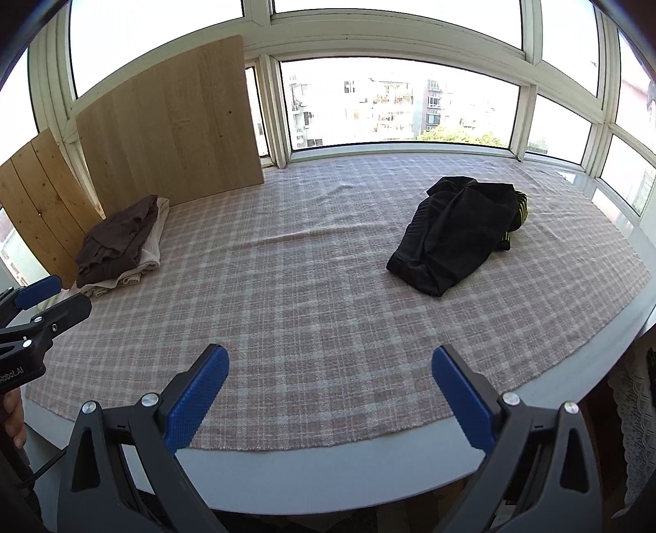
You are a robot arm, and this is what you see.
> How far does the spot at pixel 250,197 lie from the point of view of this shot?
566 millimeters
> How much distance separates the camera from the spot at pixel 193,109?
451 millimeters
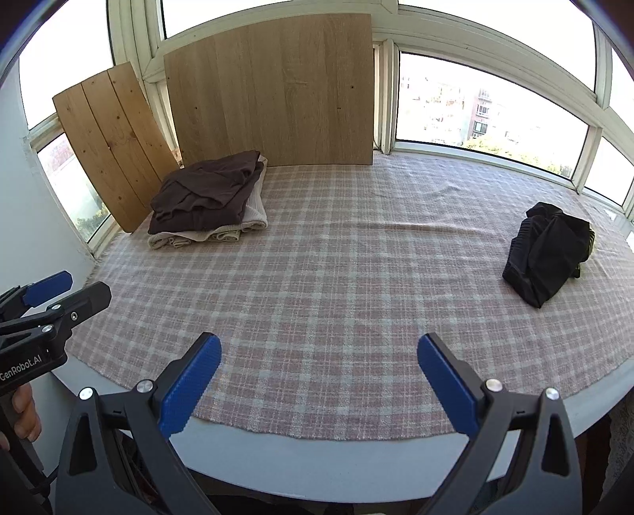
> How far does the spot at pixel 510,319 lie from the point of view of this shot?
274 millimeters
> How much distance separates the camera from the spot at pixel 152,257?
377 millimeters
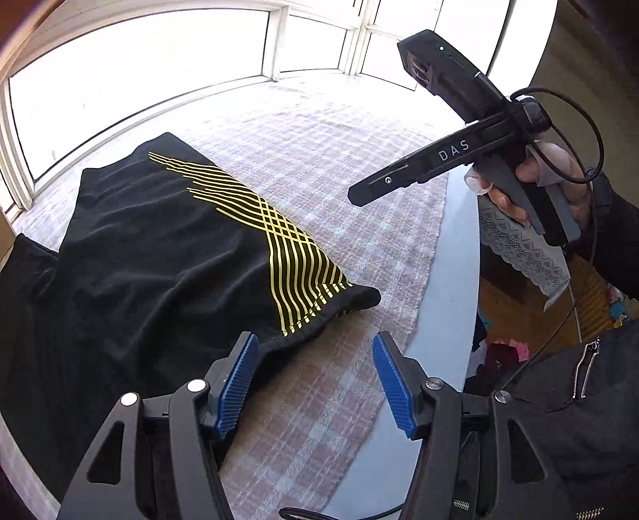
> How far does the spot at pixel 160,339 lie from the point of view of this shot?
156 millimeters
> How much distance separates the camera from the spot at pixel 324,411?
170 millimeters
